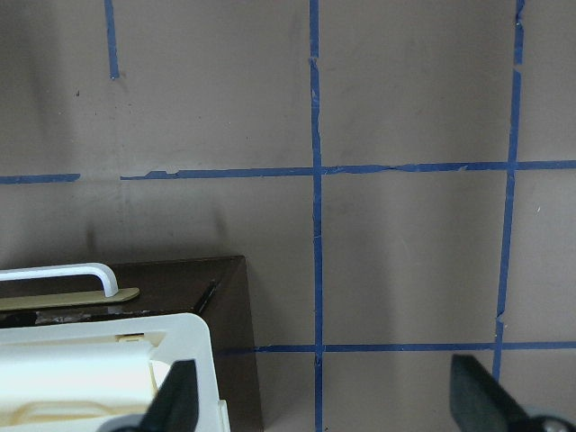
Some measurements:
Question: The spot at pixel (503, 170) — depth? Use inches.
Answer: About 20.0 in from the camera.

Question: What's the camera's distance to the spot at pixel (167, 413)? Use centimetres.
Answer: Looks like 11.2 cm.

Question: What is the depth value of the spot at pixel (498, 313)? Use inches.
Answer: 21.4 in.

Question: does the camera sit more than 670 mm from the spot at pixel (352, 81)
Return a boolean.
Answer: False

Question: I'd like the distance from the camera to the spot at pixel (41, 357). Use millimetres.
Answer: 280 mm, roughly.

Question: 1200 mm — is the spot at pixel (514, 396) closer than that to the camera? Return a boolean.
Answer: True

